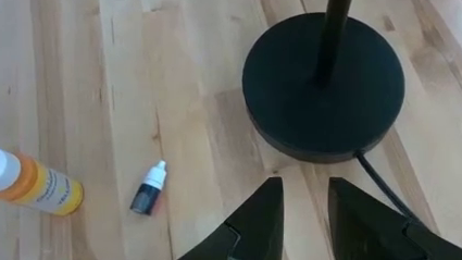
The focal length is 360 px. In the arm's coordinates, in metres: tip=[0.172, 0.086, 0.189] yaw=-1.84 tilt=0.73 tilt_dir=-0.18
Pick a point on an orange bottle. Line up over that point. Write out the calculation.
Orange bottle: pixel (21, 182)
Where the gripper would land: (310, 246)
Offset right in the image: about -0.202 m
Offset up in the image: about 0.036 m
Image right, in the arm's axes = (cos(yaw), sin(yaw)) = (cos(-1.84), sin(-1.84)) = (-0.266, -0.964)
Image up, in the arm's axes = (-sin(yaw), cos(yaw)) = (0.964, -0.266)
Move = offset right * image right + offset up * image up = -0.202 * (-0.266, -0.964) + 0.036 * (0.964, -0.266) = (0.088, 0.185) m
Target = tip + move = (0.172, 0.086) + (0.088, 0.185) = (0.260, 0.271) m
Distance to move = sqrt(0.088^2 + 0.185^2) = 0.205 m
Lined up already (within 0.02 m)? 0.205 >= 0.02, so no
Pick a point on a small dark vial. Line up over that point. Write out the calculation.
Small dark vial: pixel (148, 192)
Where the gripper would land: (310, 246)
Offset right in the image: about -0.137 m
Offset up in the image: about 0.042 m
Image right, in the arm's axes = (cos(yaw), sin(yaw)) = (cos(-1.84), sin(-1.84)) = (-0.266, -0.964)
Image up, in the arm's axes = (-sin(yaw), cos(yaw)) = (0.964, -0.266)
Move = offset right * image right + offset up * image up = -0.137 * (-0.266, -0.964) + 0.042 * (0.964, -0.266) = (0.077, 0.121) m
Target = tip + move = (0.172, 0.086) + (0.077, 0.121) = (0.249, 0.207) m
Distance to move = sqrt(0.077^2 + 0.121^2) = 0.143 m
Lined up already (within 0.02 m)? 0.143 >= 0.02, so no
